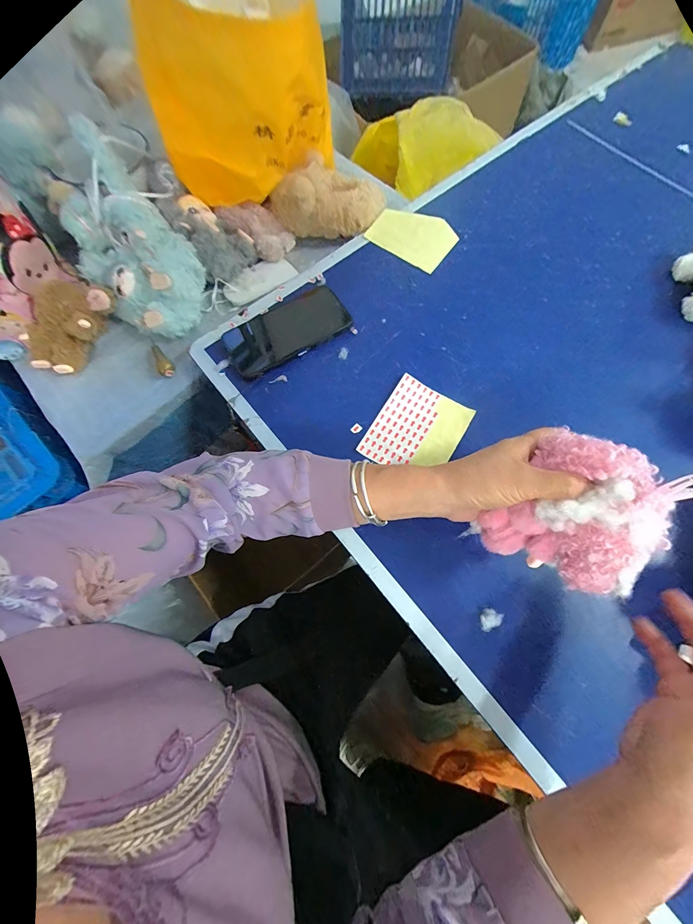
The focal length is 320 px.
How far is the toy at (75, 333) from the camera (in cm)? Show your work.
Opposite edges: (68, 280), (68, 375)
True size ≈ 13.0 cm
Apparent size = 375 - 280 = 95 px
Distance from the camera = focal length × true size / apparent size = 320 × 13.0 / 95 = 43.8 cm
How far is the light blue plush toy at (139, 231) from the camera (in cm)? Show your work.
Opposite edges: (69, 123), (205, 293)
True size ≈ 29.3 cm
Apparent size = √((205 - 69)² + (293 - 123)²) = 218 px
Distance from the camera = focal length × true size / apparent size = 320 × 29.3 / 218 = 43.0 cm
